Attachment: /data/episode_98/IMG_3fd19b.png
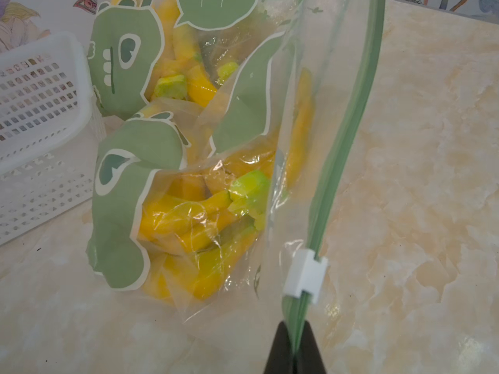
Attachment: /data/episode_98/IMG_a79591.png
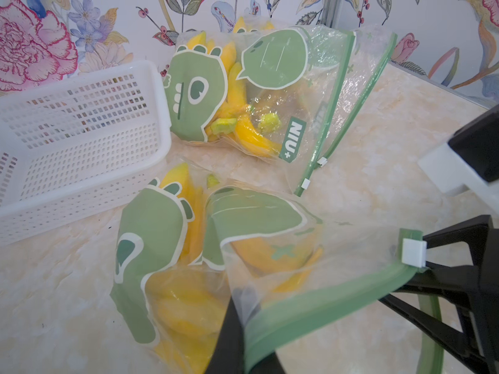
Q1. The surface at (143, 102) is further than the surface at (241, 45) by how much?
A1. It's 3.0 inches farther away.

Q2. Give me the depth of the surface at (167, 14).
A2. It's about 16.9 inches away.

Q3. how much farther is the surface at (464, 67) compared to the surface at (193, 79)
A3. 5.7 inches more distance.

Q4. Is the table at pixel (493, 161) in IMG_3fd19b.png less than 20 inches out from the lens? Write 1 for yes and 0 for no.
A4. 1

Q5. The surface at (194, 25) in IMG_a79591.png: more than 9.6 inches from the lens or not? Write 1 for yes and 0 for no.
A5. 1

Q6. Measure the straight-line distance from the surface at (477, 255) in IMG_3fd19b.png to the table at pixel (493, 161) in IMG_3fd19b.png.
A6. 4.5 inches

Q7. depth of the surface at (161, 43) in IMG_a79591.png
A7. About 17.9 inches from the camera.

